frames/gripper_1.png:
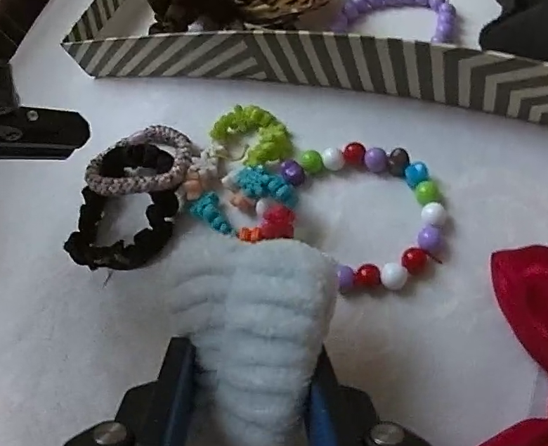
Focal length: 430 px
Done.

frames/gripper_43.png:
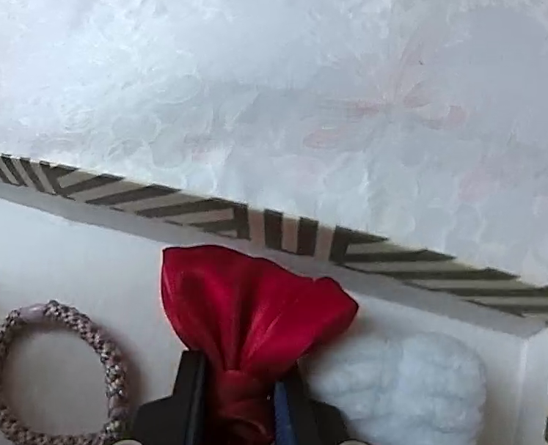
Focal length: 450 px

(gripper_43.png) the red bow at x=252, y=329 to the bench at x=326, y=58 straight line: 0.113 m
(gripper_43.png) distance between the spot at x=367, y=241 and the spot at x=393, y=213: 0.046 m
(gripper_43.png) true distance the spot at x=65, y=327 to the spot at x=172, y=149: 0.081 m
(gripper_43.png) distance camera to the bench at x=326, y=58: 0.171 m
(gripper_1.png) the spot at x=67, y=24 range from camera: 0.331 m
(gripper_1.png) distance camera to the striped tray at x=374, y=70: 0.171 m
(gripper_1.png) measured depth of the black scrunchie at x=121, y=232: 0.200 m
